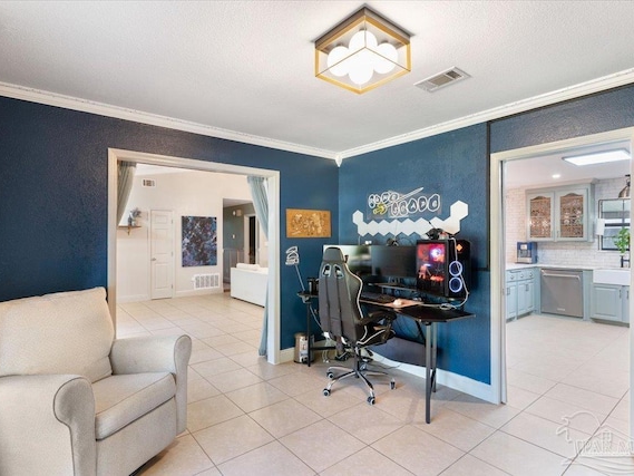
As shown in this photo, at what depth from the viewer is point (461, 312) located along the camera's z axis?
2.92 m

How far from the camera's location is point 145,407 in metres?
1.97

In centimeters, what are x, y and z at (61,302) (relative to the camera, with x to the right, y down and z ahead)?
(-168, 43, 219)

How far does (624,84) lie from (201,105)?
3056 millimetres

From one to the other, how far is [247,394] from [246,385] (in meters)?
0.19

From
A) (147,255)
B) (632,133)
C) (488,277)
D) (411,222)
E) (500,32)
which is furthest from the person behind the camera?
(147,255)

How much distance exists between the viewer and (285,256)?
157 inches

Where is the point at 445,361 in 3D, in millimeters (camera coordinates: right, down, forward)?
(1240, 1203, 3358)

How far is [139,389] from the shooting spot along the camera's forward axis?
2.00 meters

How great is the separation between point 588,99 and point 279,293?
3.22m

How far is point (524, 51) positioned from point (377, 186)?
213 cm

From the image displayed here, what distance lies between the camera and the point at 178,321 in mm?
5758

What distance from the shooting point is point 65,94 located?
8.40 feet

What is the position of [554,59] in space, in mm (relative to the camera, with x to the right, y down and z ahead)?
(1453, -1094, 2142)

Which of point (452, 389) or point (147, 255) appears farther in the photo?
point (147, 255)

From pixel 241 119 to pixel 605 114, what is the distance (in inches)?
111

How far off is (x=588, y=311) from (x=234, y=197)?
7.83 metres

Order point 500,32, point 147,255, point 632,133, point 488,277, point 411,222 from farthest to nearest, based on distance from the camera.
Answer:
point 147,255, point 411,222, point 488,277, point 632,133, point 500,32

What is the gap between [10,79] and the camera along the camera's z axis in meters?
2.31

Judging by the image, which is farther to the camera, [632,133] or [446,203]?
[446,203]

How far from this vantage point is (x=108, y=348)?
2.36 meters

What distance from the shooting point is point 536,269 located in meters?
6.29

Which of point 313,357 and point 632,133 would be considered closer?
point 632,133
